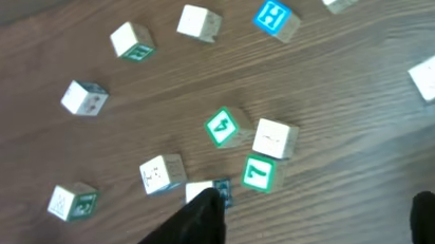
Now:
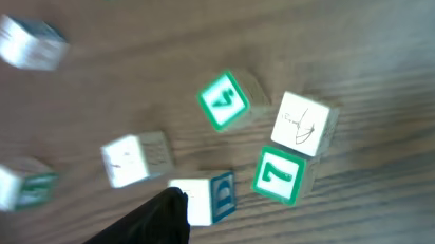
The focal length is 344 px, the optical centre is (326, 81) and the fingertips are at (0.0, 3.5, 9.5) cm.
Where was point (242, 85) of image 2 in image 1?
[233, 115]
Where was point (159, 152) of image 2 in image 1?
[178, 168]
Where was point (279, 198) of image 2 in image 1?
[259, 189]
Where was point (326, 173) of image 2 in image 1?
[292, 173]
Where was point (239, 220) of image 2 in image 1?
[234, 213]
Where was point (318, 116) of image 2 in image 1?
[282, 131]
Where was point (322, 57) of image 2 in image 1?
[286, 94]
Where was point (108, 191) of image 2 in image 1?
[138, 203]
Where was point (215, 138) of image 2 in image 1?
[217, 156]
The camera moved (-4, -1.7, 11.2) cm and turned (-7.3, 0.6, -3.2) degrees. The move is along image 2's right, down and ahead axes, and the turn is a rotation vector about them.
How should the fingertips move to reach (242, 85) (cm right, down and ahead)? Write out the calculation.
Same point in image 1: (233, 115)
Lens distortion: small
With the camera's turn undone = (233, 115) rotated by (7.3, -0.6, 3.2) degrees = (229, 66)
Disparity in y = 66 - 85 = -19 px
Pixels from centre = 66 - 81 = -15 px
Depth = (focal length × move down - pixels from centre × move ahead) / disparity = (344 × (-1.7) - (-15) × 11.2) / (-19) = (-584.8 - (-168)) / (-19) = -416.8 / (-19) = 21.9 cm
Right of the camera = (x - centre x) × depth / focal length = (242 - 326) × 21.9 / 344 = -5.3 cm
Down from the camera = (y - centre y) × depth / focal length = (85 - 81) × 21.9 / 344 = 0.3 cm
Offset = (right, down, depth) - fingertips = (-5.3, 0.3, 21.9) - (0.0, 3.5, 9.5) = (-5.3, -3.2, 12.4) cm
Between the fingers? no
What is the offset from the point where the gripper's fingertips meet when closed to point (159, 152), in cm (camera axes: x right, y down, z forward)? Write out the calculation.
Same point in image 1: (178, 168)
Lens distortion: small
With the camera's turn undone = (178, 168) rotated by (7.3, -0.6, 3.2) degrees = (174, 115)
Disparity in y = 115 - 152 = -37 px
Pixels from centre = 115 - 81 = 34 px
Depth = (focal length × move down - pixels from centre × move ahead) / disparity = (344 × (-1.7) - 34 × 11.2) / (-37) = (-584.8 - 380.8) / (-37) = -965.6 / (-37) = 26.1 cm
Right of the camera = (x - centre x) × depth / focal length = (159 - 326) × 26.1 / 344 = -12.7 cm
Down from the camera = (y - centre y) × depth / focal length = (152 - 81) × 26.1 / 344 = 5.4 cm
Offset = (right, down, depth) - fingertips = (-12.7, 5.4, 26.1) - (0.0, 3.5, 9.5) = (-12.7, 1.9, 16.6) cm
Between the fingers? no
